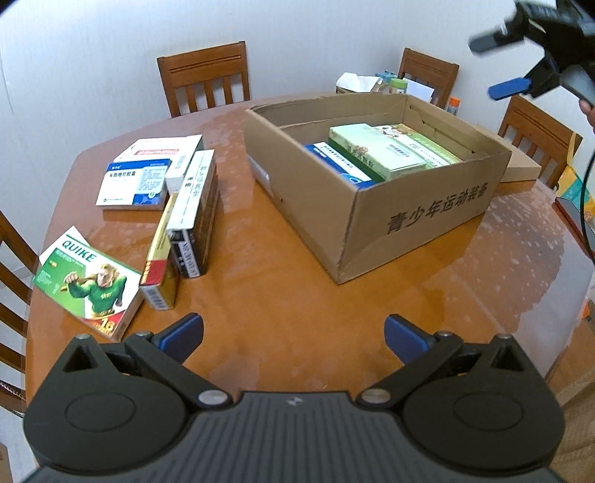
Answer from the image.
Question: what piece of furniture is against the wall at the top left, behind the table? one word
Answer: chair

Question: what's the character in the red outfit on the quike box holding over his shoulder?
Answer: the character on the quike box is actually dressed in green, not red.

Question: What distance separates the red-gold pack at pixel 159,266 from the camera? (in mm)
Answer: Roughly 225 mm.

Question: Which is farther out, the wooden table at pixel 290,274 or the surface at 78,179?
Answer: It would be the surface at 78,179.

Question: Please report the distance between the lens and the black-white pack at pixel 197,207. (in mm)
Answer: Looks like 244 mm.

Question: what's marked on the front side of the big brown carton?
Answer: black chinese characters

